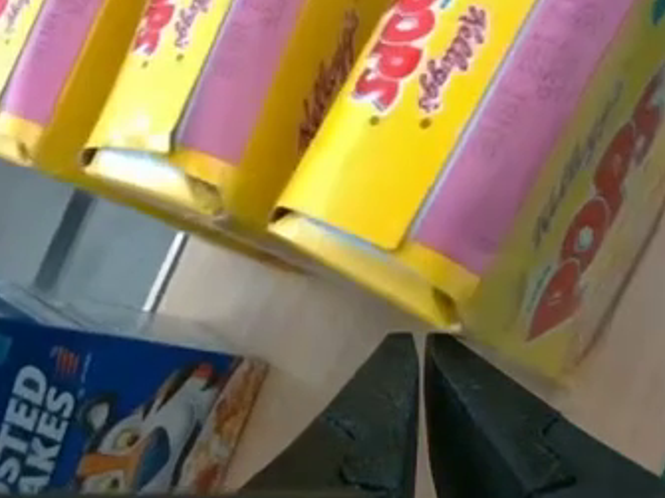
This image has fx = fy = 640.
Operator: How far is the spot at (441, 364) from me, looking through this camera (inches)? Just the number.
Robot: 3.6
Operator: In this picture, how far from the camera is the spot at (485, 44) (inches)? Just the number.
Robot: 3.8
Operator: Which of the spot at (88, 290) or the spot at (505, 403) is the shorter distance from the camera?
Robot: spot at (505, 403)
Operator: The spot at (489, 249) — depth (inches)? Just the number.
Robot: 3.6
